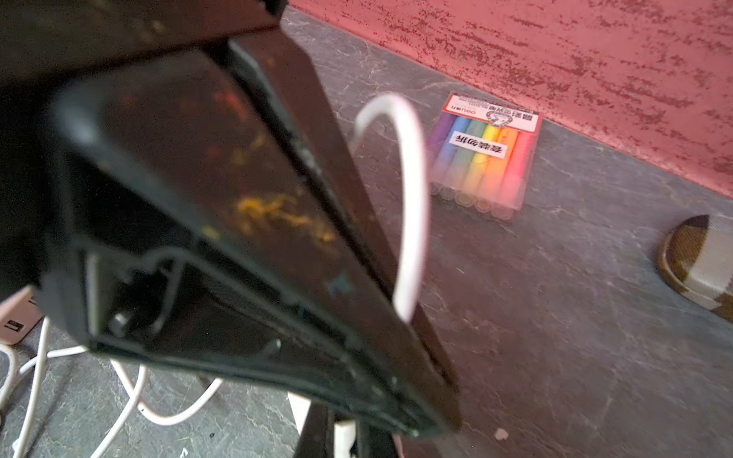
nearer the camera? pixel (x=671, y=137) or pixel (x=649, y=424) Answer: Pixel (x=649, y=424).
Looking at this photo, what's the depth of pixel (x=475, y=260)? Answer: 25 centimeters.
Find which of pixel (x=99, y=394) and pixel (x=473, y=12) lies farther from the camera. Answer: Pixel (x=473, y=12).
